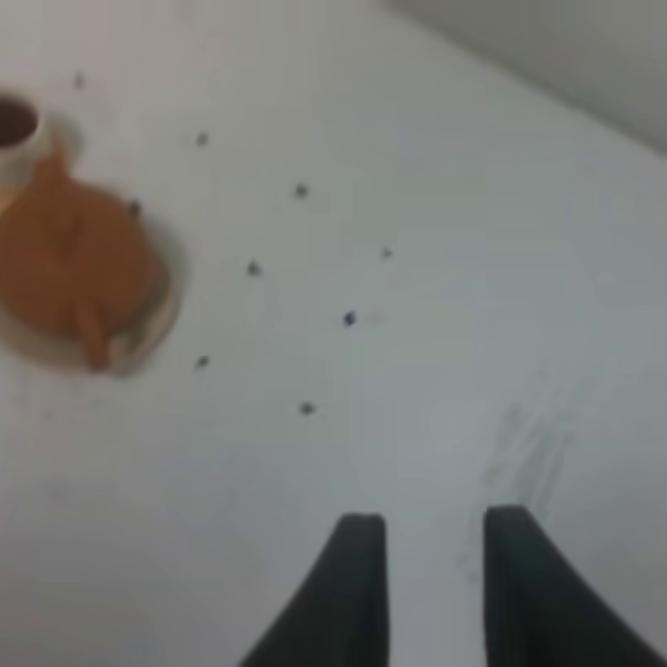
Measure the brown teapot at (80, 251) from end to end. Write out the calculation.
Real size ≈ 8.6 cm
Opposite edges: (29, 325), (117, 199)
Apparent size = sqrt((117 - 29)^2 + (325 - 199)^2) = 154 px
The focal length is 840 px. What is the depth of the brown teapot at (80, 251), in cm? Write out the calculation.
Distance = focal length * real size / apparent size = 840 * 8.6 / 154 = 46.9 cm
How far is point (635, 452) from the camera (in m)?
0.544
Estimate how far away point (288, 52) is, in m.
0.611
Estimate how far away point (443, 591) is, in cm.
48.0
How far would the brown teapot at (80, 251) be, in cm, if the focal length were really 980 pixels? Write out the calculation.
Distance = focal length * real size / apparent size = 980 * 8.6 / 154 = 54.7 cm
